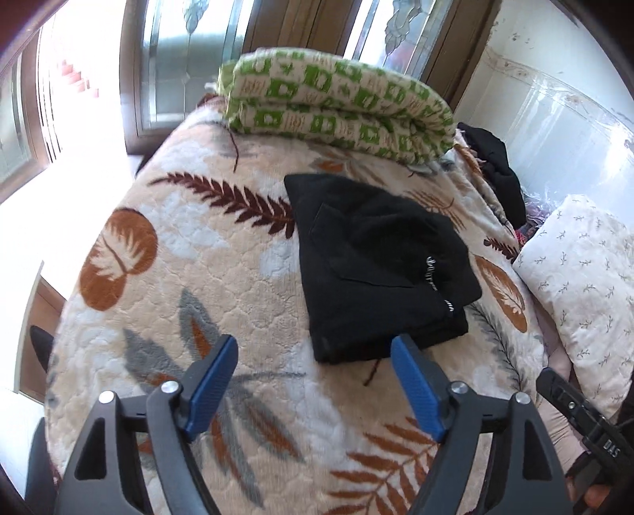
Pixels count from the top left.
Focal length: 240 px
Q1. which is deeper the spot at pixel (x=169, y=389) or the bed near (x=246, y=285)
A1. I think the bed near (x=246, y=285).

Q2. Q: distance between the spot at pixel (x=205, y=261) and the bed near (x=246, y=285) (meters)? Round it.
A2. It comes to 0.05 m.

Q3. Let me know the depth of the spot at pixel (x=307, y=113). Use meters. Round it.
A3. 0.35 m.

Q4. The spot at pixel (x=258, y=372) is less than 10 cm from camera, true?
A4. no

